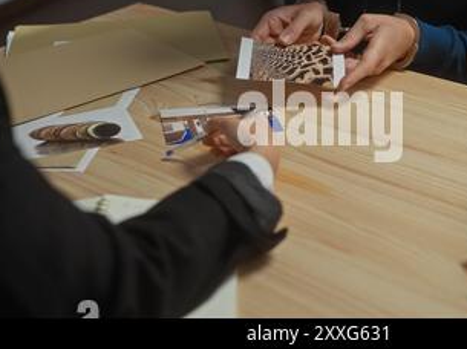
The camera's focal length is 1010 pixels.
Q: please estimate depth for the photograph of leopard print near (290,63)
[a] 2.4ft [b] 9.0ft [c] 4.6ft [d] 17.5ft
A: c
Q: Now determine: point (388,245) or point (167,149), which is farther from the camera?
[a] point (388,245) [b] point (167,149)
A: b
Q: The photograph of leopard print near (290,63) from point (388,245), distance?
[a] 1.3ft [b] 0.3ft [c] 0.8ft [d] 0.5ft
A: a
Q: Tell which is farther away: point (348,213) or point (337,130).
[a] point (348,213) [b] point (337,130)
A: b
